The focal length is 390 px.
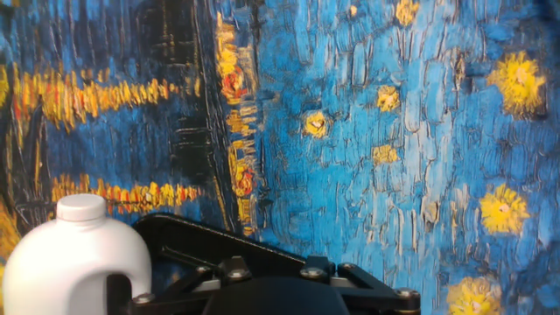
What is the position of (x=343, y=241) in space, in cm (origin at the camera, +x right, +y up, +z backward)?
(6.1, -8.8, -40.0)

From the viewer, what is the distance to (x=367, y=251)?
0.40 m

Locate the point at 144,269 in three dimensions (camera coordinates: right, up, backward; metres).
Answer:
(-0.130, -0.110, -0.375)

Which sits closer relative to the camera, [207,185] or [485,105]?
[485,105]

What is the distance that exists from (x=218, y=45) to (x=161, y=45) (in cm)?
5.7

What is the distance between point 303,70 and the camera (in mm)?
378

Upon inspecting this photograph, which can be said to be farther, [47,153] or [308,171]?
[47,153]

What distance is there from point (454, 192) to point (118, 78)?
349 millimetres

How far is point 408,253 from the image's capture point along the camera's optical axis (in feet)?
1.29

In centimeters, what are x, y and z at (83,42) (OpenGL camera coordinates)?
(-20.0, 11.2, -40.0)

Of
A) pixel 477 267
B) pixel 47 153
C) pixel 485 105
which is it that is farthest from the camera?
pixel 47 153

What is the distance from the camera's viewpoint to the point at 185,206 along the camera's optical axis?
414 mm

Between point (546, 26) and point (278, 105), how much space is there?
24.6 cm

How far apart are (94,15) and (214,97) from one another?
0.14 m

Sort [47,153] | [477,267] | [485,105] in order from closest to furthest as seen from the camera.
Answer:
1. [485,105]
2. [477,267]
3. [47,153]

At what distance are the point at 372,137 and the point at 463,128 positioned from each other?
0.271ft

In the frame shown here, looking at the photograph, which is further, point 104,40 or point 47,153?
point 47,153

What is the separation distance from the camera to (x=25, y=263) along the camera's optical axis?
1.066 feet

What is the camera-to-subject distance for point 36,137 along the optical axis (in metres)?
0.42

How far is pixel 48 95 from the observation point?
41.2cm

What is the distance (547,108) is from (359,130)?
0.546 ft

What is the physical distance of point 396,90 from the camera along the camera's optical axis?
1.216 ft

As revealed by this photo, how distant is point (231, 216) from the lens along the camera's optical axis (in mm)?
410
